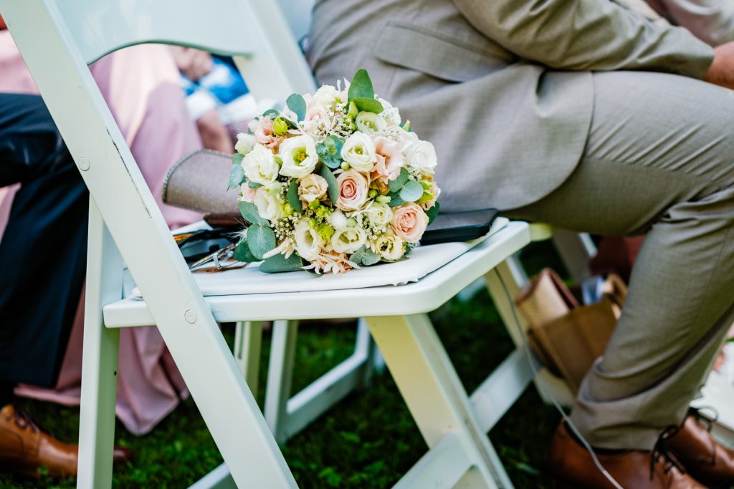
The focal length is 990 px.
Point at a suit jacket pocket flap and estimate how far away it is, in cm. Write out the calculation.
Position in the image: (437, 53)
Opposite edges: (377, 41), (507, 64)
Span in the image = sqrt((507 - 377)^2 + (64 - 41)^2) = 132 px
Physical span: about 16.6 cm
Distance = focal length * physical span / span in the image = 990 * 16.6 / 132 = 124.5 cm
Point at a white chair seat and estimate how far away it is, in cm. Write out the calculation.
Position in the image: (345, 300)
Opposite edges: (104, 320), (527, 241)
Span in the image = sqrt((527 - 104)^2 + (320 - 241)^2) = 430 px
Physical span: about 41.4 cm
Distance = focal length * physical span / span in the image = 990 * 41.4 / 430 = 95.3 cm
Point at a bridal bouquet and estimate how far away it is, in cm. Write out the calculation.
Position in the image: (333, 182)
Opposite edges: (241, 210), (434, 152)
Span in the image = sqrt((434 - 241)^2 + (210 - 152)^2) = 202 px
Physical span: about 20.0 cm
Distance = focal length * physical span / span in the image = 990 * 20.0 / 202 = 98.0 cm
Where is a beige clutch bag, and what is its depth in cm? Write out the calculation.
Position in the image: (202, 183)
Opposite edges: (165, 175), (239, 193)
Span in the image = sqrt((239 - 165)^2 + (193 - 175)^2) = 76 px
Physical span: about 8.7 cm
Distance = focal length * physical span / span in the image = 990 * 8.7 / 76 = 113.3 cm
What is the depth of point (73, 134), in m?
0.962
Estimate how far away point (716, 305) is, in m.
1.187
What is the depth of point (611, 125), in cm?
118.8
